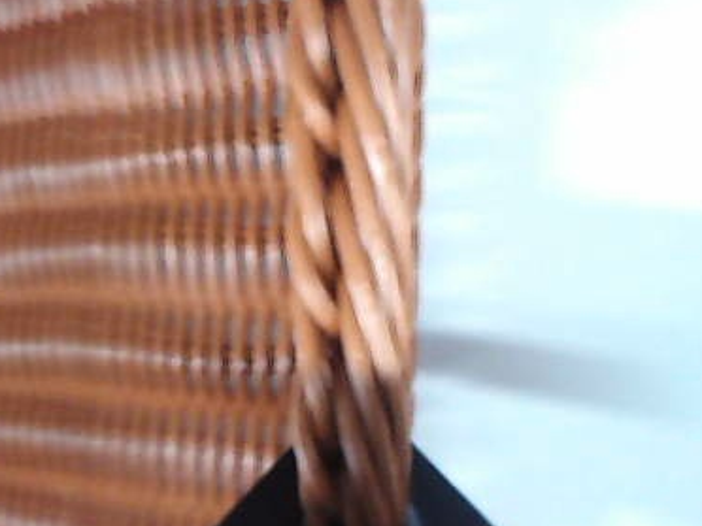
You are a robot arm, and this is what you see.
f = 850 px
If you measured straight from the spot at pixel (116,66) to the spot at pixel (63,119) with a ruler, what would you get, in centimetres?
~2.1cm
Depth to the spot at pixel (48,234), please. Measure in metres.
0.217m.
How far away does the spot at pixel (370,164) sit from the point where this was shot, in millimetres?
It's roughly 98mm from the lens.
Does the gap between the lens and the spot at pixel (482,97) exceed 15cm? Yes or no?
Yes.
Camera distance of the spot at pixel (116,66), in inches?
It's 8.2in away.
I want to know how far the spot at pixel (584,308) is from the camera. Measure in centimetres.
The depth is 17.8cm.
